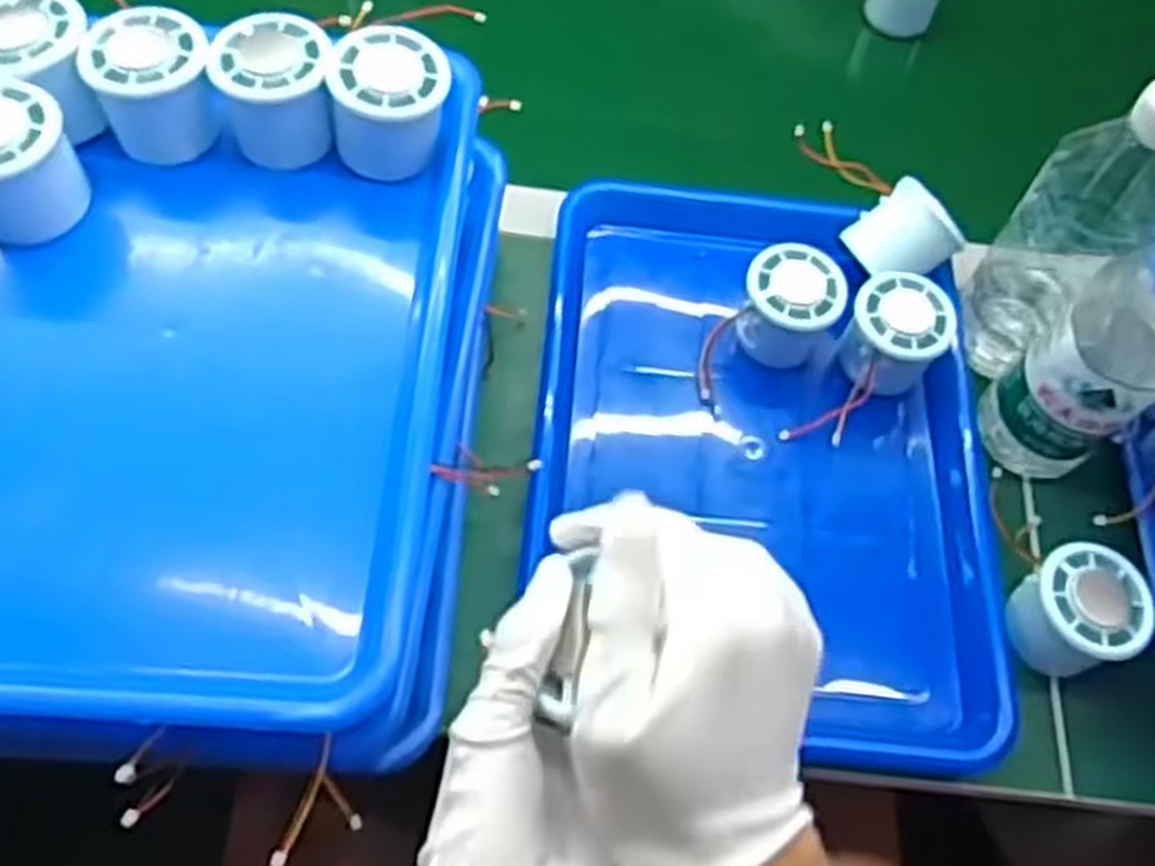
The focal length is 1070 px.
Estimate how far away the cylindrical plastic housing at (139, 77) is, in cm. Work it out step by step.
Edges: (149, 6), (149, 165)
Actual size ≈ 7.8 cm
Size in pixels = 165 - 6 = 159 px
Depth = focal length * actual size / size in pixels = 1070 * 7.8 / 159 = 52.5 cm
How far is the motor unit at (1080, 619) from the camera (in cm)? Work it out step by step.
Edges: (1005, 610), (1154, 610)
Actual size ≈ 7.7 cm
Size in pixels = 1154 - 1005 = 149 px
Depth = focal length * actual size / size in pixels = 1070 * 7.7 / 149 = 55.3 cm
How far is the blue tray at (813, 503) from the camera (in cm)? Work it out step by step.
Edges: (806, 205), (809, 764)
Actual size ≈ 32.2 cm
Size in pixels = sqrt((809 - 806)^2 + (764 - 205)^2) = 559 px
Depth = focal length * actual size / size in pixels = 1070 * 32.2 / 559 = 61.6 cm
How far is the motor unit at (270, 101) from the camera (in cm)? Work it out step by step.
Edges: (269, 12), (270, 170)
Actual size ≈ 7.8 cm
Size in pixels = sqrt((270 - 269)^2 + (170 - 12)^2) = 158 px
Depth = focal length * actual size / size in pixels = 1070 * 7.8 / 158 = 52.8 cm
